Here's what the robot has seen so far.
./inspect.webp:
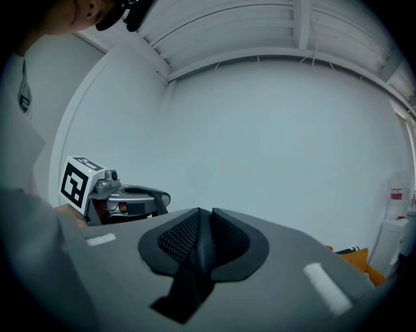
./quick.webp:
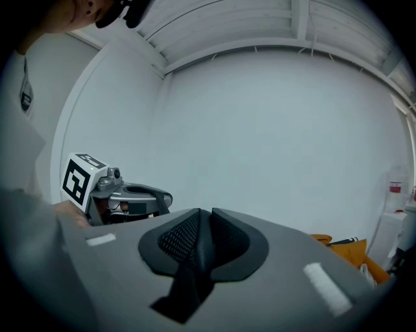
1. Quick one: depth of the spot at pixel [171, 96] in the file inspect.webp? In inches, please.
50.4
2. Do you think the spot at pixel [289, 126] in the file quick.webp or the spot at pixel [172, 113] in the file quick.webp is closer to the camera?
spot at pixel [289, 126] in the file quick.webp
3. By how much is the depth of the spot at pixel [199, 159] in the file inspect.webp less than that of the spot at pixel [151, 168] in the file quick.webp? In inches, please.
9.4
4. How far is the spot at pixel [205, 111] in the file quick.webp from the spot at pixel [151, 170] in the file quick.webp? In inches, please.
38.0
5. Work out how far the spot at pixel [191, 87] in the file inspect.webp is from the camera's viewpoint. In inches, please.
46.4
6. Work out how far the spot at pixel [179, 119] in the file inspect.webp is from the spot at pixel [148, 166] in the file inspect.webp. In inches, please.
29.0
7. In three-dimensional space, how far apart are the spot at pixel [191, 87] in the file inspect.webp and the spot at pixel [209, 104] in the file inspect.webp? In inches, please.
20.7
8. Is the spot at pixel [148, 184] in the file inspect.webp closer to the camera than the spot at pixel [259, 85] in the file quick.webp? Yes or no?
No.
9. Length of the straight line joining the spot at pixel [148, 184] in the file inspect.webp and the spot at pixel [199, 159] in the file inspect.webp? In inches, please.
30.7
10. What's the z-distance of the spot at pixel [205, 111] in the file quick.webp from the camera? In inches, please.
36.9
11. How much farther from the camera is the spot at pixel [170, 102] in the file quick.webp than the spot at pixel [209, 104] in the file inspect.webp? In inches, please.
6.8
